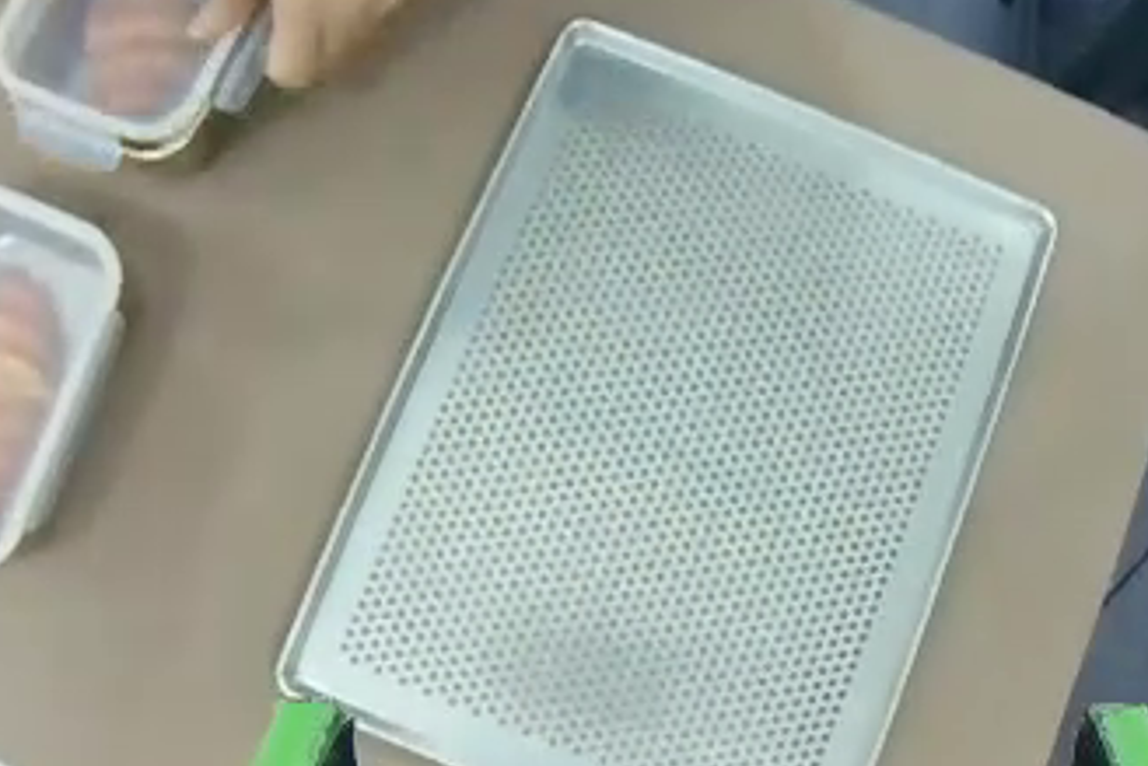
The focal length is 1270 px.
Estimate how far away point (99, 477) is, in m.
0.634
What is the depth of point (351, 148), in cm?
68.5
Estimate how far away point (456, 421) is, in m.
0.662
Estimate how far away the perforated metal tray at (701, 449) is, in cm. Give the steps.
Physical size ~ 30.9 cm
Edges: (413, 350), (946, 563)
Size in the image = sqrt((946 - 413)**2 + (563 - 350)**2) = 574 px
Depth = focal length * physical size / size in the image = 1270 * 30.9 / 574 = 68.4 cm
